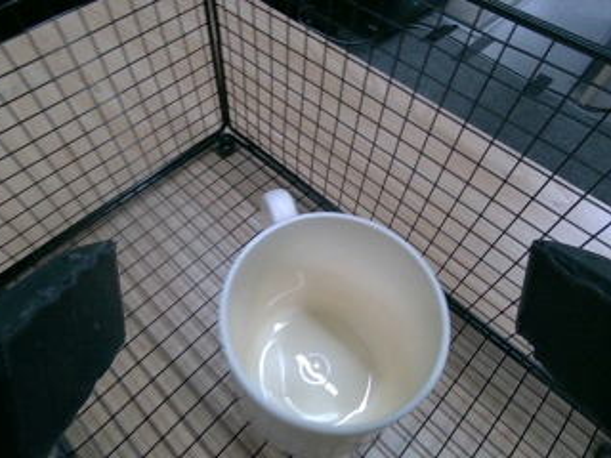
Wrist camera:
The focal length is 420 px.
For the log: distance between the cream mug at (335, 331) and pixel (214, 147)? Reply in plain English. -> Best guess: 6.6 in.
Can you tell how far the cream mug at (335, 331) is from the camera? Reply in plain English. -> 9.2 in or so.
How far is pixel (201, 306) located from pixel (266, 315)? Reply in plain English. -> Looks like 1.8 in.
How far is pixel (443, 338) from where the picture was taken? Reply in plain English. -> Estimated at 5.6 in.
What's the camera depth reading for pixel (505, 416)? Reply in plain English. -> 8.7 in from the camera.
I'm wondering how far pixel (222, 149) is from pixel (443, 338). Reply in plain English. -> Straight line: 8.8 in.
